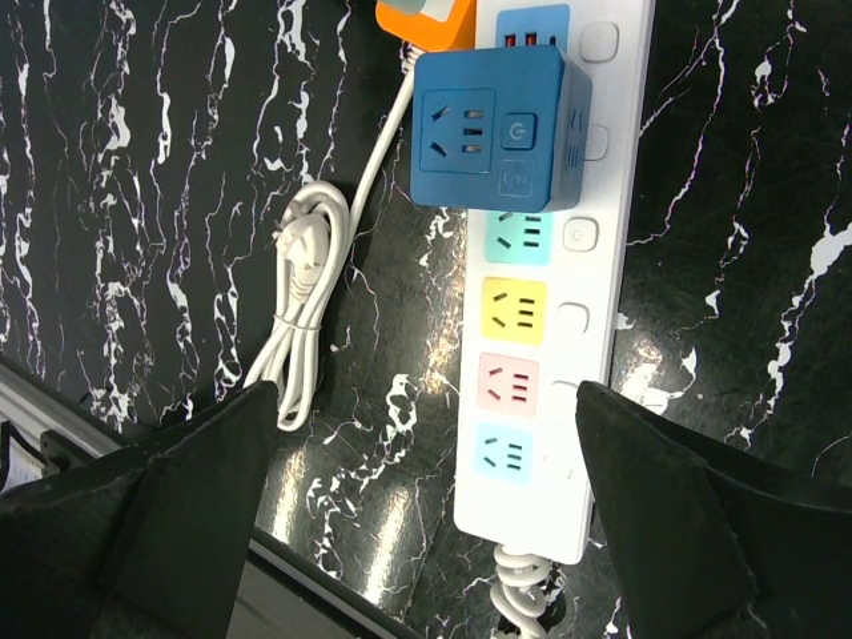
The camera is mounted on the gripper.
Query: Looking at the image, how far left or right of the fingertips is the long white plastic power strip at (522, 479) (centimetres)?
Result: right by 5.4 centimetres
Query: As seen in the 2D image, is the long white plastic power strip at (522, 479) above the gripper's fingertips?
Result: no
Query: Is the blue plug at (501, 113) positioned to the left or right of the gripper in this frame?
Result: right
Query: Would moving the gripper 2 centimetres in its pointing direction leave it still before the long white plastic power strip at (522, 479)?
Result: yes
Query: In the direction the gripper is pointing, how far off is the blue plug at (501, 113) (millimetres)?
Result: around 103 millimetres
